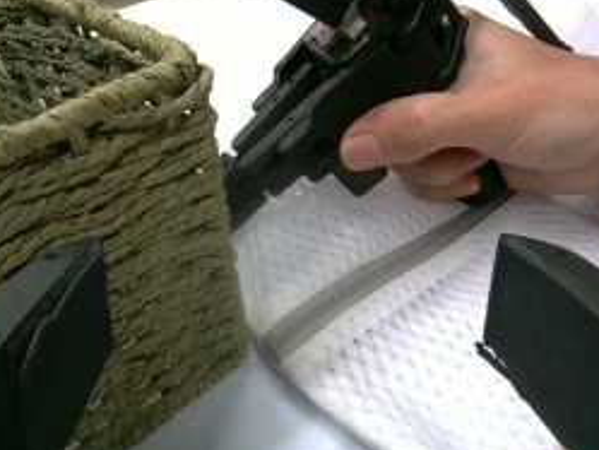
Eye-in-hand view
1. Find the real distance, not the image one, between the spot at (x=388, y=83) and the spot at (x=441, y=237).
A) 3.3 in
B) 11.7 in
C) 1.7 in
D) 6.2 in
A) 3.3 in
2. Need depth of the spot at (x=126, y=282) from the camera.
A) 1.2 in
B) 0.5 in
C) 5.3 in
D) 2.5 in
C) 5.3 in
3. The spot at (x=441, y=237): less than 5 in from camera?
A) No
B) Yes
A) No
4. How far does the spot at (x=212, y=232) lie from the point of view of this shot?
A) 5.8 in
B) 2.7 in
A) 5.8 in
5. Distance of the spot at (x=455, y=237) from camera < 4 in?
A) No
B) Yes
A) No
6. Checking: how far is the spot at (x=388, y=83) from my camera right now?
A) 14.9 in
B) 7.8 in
B) 7.8 in
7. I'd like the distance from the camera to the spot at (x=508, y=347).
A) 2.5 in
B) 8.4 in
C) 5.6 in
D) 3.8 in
D) 3.8 in
